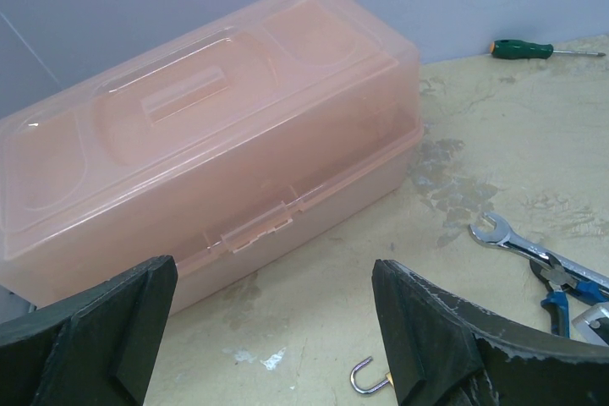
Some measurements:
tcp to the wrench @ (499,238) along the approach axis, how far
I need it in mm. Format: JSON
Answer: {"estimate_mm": 169}
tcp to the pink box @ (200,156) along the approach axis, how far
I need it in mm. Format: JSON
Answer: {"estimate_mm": 141}
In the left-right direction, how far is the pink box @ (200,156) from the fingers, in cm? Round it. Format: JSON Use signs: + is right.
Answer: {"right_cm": -6}
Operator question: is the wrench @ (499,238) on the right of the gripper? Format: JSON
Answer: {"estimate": true}
